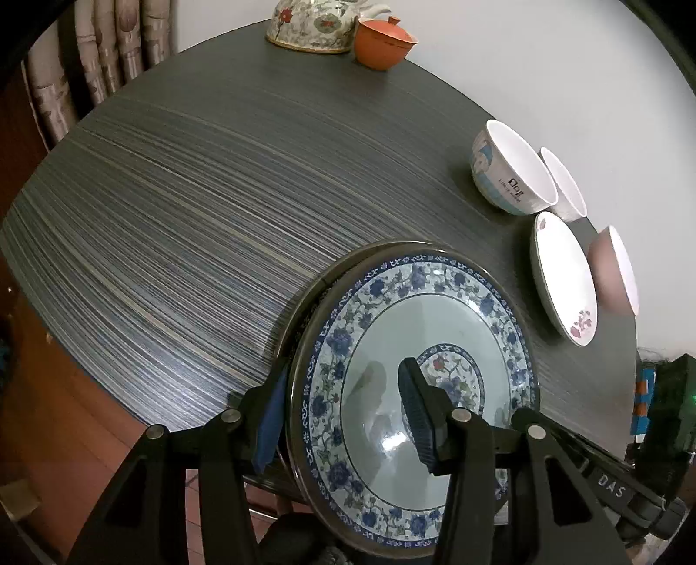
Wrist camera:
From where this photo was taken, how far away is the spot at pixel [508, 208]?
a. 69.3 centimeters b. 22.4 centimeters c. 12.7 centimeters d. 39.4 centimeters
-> b. 22.4 centimeters
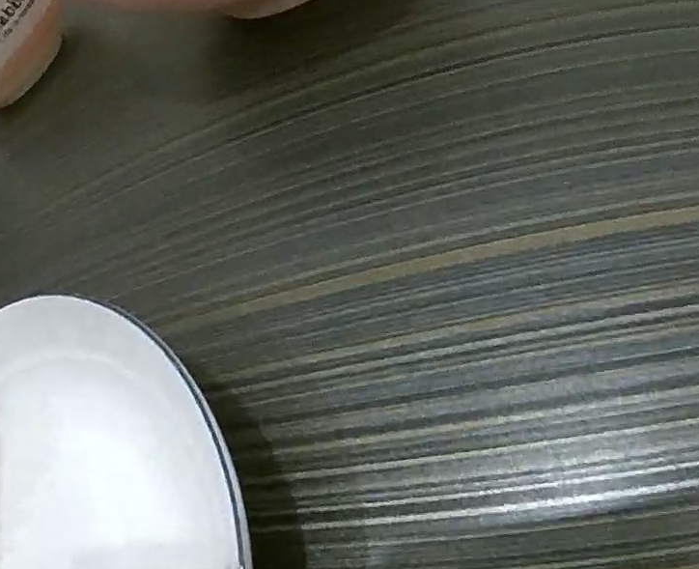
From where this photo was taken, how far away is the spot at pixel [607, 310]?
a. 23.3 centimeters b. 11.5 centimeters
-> b. 11.5 centimeters
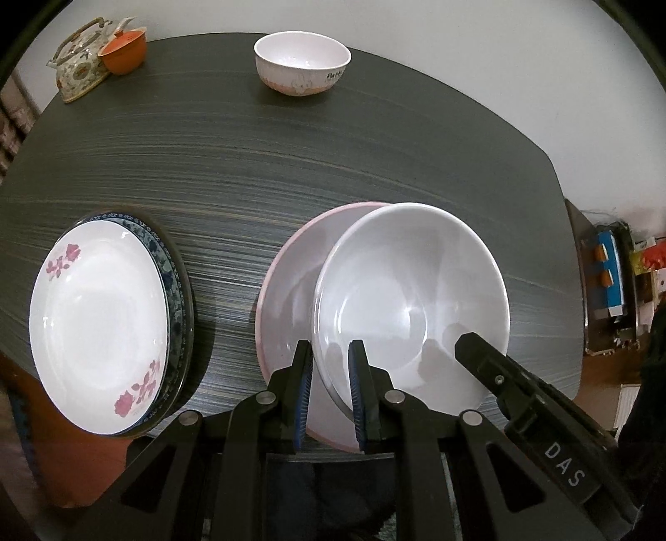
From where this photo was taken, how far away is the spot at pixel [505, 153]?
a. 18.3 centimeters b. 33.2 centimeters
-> b. 33.2 centimeters
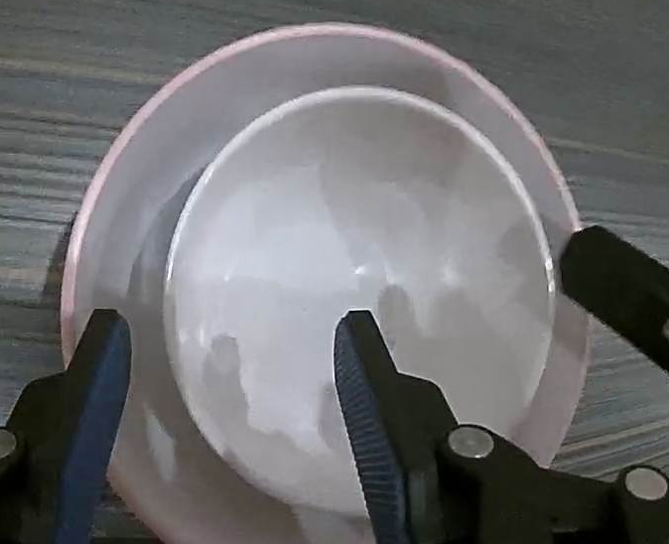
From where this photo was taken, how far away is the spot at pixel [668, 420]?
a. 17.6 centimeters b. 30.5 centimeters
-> b. 30.5 centimeters
